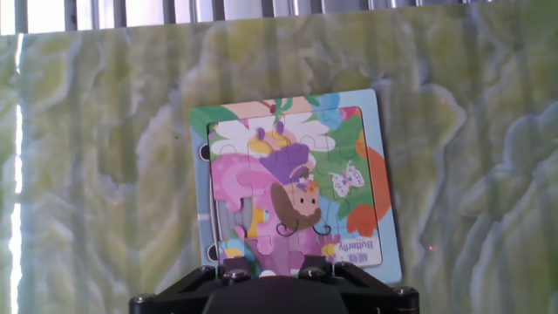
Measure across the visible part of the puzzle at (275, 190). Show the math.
True size ≈ 12.6 cm
Edges: (209, 199), (373, 177)
Size in the image = √((373 - 209)² + (199 - 177)²) = 165 px
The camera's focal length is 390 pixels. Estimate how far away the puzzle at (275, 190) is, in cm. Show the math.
Depth = focal length · true size / size in the image = 390 · 12.6 / 165 = 29.8 cm
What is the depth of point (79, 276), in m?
0.297
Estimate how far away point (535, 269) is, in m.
0.299
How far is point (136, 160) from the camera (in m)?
0.307
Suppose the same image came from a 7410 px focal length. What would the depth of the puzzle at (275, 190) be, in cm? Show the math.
Depth = focal length · true size / size in the image = 7410 · 12.6 / 165 = 565.9 cm
